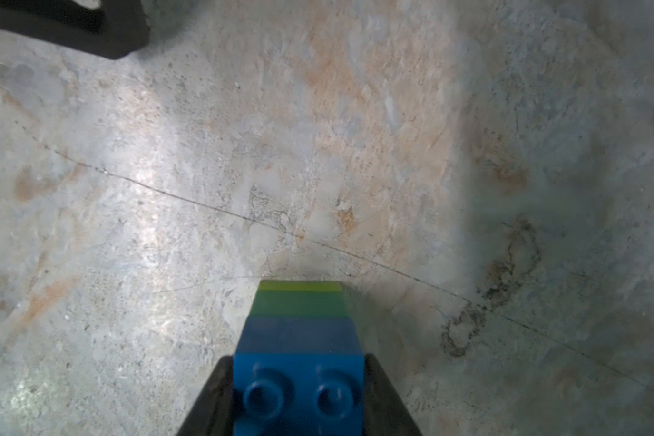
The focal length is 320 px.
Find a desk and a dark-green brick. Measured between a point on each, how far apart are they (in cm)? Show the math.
Desk: at (172, 156), depth ~ 11.7 cm
Dark-green brick: at (300, 304), depth ~ 10.6 cm
Gap in the image plane ~ 6.6 cm
Depth gap = 11.7 - 10.6 = 1.1 cm
Straight-line distance = sqrt(gap in the image plane**2 + depth gap**2) = sqrt(6.6**2 + 1.1**2) = 6.7 cm
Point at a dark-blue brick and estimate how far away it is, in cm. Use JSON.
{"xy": [298, 401], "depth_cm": 7.9}
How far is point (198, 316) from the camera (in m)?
0.123
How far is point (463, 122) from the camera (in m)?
0.114
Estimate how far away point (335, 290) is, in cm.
11.5
